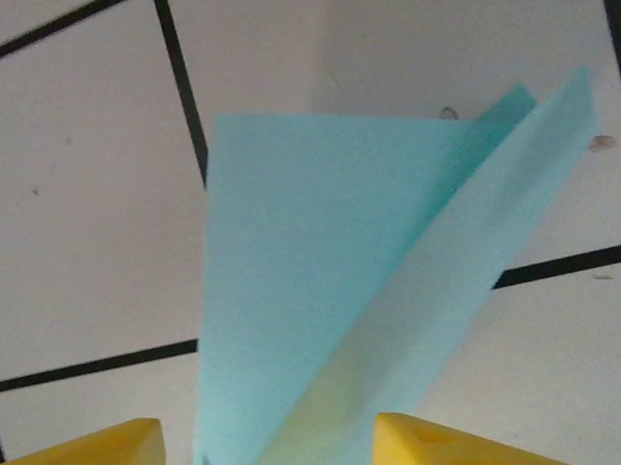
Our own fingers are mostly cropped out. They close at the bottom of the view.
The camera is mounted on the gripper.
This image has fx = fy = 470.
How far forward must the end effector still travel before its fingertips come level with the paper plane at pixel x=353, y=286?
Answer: 3.9cm.
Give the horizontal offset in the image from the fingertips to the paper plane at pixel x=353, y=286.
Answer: 2.3cm right.
